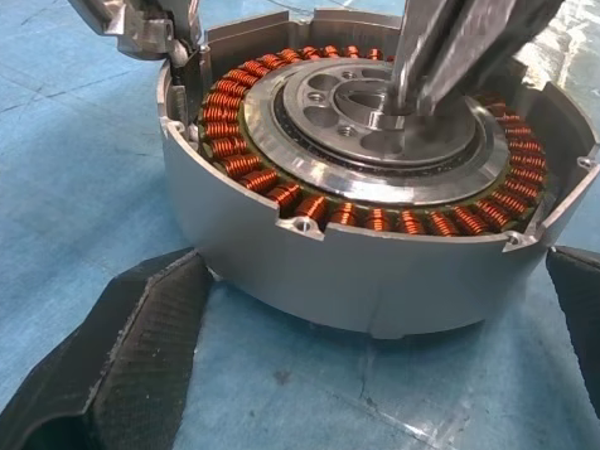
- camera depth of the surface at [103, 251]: 11 centimetres
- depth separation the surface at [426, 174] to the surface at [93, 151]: 4 centimetres
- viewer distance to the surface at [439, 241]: 7 centimetres
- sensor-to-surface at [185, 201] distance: 9 centimetres
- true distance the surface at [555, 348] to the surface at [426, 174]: 5 centimetres
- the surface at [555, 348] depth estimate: 10 centimetres
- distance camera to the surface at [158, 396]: 8 centimetres
